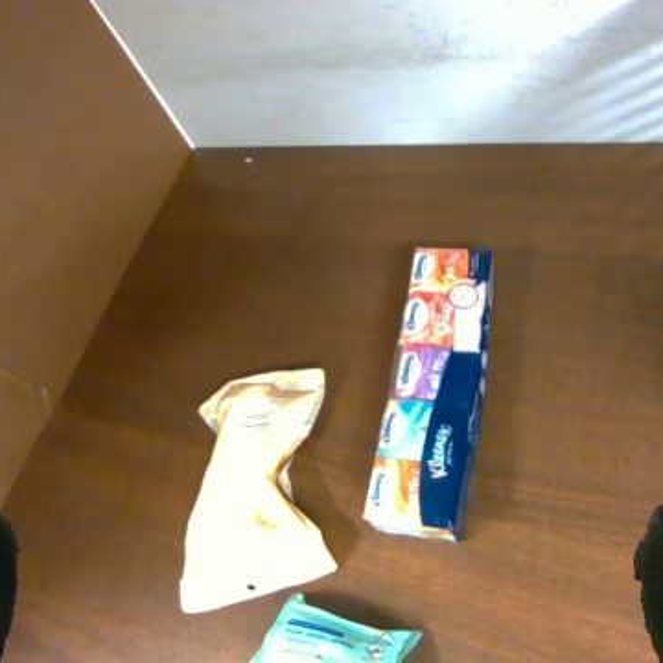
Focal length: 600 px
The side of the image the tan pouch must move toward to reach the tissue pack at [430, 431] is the right.
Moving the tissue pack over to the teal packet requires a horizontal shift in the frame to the left.
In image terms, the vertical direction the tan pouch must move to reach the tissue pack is up.
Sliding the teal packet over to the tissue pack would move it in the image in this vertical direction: up.
